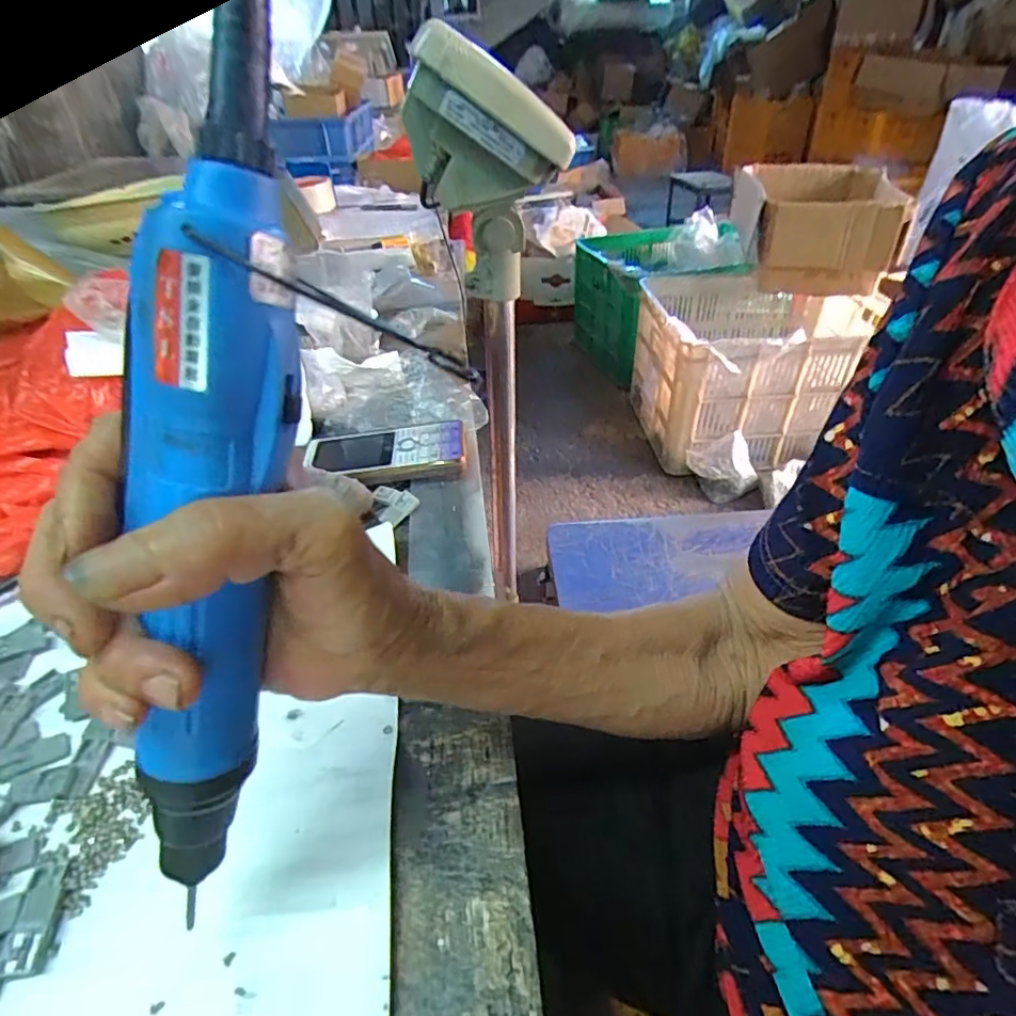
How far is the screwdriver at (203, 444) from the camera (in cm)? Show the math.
Edges: (203, 147), (203, 880)
Actual span parallel to the image plane ≈ 19.8 cm
Span in pixels = 880 - 147 = 733 px
Focal length ≈ 600 px
Depth = focal length · actual span / span in pixels = 600 · 19.8 / 733 = 16.2 cm
